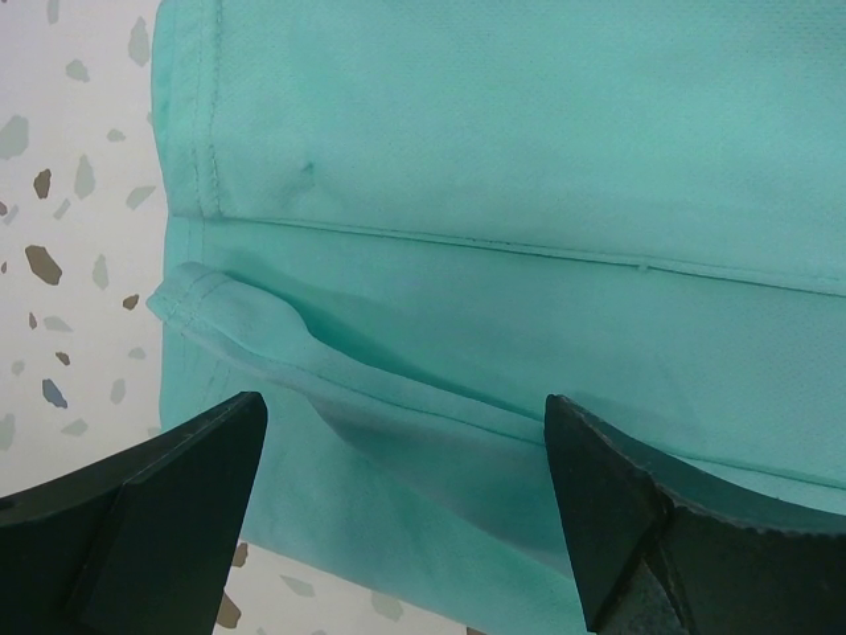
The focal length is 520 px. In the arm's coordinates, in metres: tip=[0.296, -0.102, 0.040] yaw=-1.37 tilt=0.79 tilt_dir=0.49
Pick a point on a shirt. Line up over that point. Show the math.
Shirt: at (501, 265)
Spot straight below the gripper: (411, 400)
Offset right in the image ≈ 0.024 m
Offset up in the image ≈ 0.041 m
Image right, in the arm's axes = (cos(yaw), sin(yaw)) = (cos(-1.37), sin(-1.37)) = (0.199, -0.980)
Image up, in the arm's axes = (-sin(yaw), cos(yaw)) = (0.980, 0.199)
Move = offset right × image right + offset up × image up = 0.024 × (0.199, -0.980) + 0.041 × (0.980, 0.199) = (0.045, -0.015) m
Target = tip + move = (0.296, -0.102) + (0.045, -0.015) = (0.341, -0.117) m
Length of the move = √(0.045² + (-0.015)²) = 0.047 m
Lined up already (within 0.02 m)? 0.047 ≥ 0.02, so no
